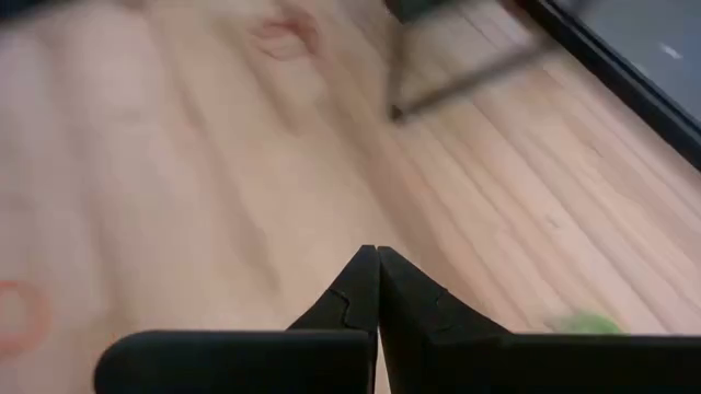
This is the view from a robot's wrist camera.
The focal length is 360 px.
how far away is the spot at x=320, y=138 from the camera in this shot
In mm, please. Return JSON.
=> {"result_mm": 360}
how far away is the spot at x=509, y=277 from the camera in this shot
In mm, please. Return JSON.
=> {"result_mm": 300}
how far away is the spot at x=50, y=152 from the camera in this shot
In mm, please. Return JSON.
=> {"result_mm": 367}
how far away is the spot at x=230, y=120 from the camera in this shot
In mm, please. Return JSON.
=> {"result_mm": 373}
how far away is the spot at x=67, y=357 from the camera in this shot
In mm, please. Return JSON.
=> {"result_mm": 290}
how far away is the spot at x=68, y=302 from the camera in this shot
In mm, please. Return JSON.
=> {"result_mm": 307}
